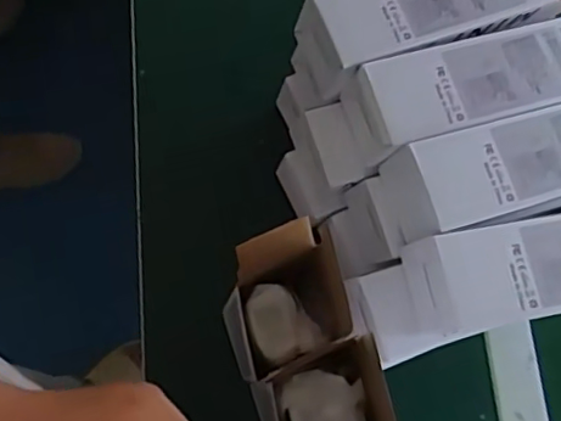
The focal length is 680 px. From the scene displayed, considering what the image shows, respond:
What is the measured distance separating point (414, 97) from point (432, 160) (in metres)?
0.046

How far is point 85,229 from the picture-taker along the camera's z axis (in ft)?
4.946

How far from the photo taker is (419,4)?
1.595 ft

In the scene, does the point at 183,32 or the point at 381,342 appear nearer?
the point at 381,342

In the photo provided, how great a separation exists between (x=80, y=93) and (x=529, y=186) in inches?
50.82

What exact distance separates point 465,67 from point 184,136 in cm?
30.2

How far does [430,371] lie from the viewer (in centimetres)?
59.3

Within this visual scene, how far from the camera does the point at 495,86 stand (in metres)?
0.475

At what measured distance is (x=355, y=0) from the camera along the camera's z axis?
47.9 cm

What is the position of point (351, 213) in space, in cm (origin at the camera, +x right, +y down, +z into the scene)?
(5.7, 0.2, 56.2)

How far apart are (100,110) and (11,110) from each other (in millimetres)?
197

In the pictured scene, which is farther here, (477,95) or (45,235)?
(45,235)

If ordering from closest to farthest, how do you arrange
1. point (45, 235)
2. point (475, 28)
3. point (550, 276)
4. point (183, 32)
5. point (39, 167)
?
point (550, 276), point (475, 28), point (183, 32), point (39, 167), point (45, 235)

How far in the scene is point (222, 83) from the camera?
2.230ft

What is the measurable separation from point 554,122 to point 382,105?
0.382 feet

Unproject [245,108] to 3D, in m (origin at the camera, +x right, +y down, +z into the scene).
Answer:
(-0.036, -0.103, 0.684)

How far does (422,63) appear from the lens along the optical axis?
1.555 ft

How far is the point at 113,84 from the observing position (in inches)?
62.21

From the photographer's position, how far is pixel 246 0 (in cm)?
68.7

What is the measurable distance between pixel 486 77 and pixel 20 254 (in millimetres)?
1234

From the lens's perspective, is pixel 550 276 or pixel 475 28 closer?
pixel 550 276

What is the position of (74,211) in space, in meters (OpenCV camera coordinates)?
(-0.460, 0.001, 1.495)

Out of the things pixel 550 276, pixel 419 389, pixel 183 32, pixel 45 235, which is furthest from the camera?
pixel 45 235
